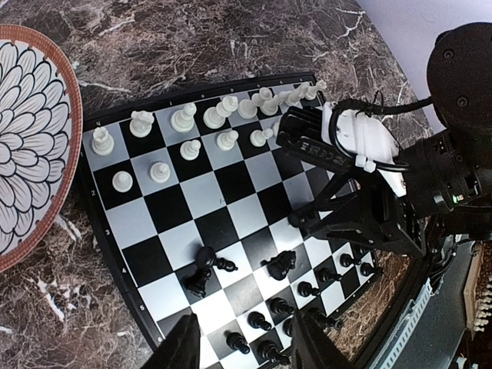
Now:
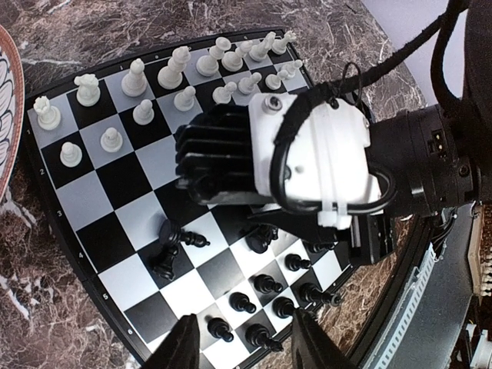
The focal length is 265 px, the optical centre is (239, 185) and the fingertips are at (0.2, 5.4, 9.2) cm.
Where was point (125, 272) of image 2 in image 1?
[162, 288]
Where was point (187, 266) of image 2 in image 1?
[216, 286]
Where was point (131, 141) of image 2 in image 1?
[177, 174]
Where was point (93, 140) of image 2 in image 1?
[143, 169]
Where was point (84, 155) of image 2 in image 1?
[134, 183]
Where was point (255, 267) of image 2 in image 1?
[272, 291]
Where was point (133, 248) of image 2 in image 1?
[171, 268]
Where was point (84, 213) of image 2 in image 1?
[130, 234]
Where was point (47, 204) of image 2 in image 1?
[96, 223]
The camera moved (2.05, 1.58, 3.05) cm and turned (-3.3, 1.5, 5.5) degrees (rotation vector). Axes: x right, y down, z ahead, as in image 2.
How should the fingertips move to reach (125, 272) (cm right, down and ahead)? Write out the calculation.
In image 1: (162, 288)
Lens distortion: too large to triangulate
Depth by eye: about 16.5 cm
Right of the camera: about -7.9 cm
Down from the camera: about 6.0 cm
Offset = (right, down, depth) - fingertips = (-7.9, 6.0, 16.5) - (0.2, 5.4, 9.2) = (-8.1, 0.6, 7.3) cm
Would closing now pinch that exact spot? no
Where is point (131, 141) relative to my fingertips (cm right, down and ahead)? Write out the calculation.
In image 1: (177, 174)
Lens distortion: too large to triangulate
Depth by eye: about 17.8 cm
Right of the camera: about -7.7 cm
Down from the camera: about -3.1 cm
Offset = (right, down, depth) - fingertips = (-7.7, -3.1, 17.8) - (0.2, 5.4, 9.2) = (-7.9, -8.5, 8.6) cm
Would closing now pinch that exact spot? no
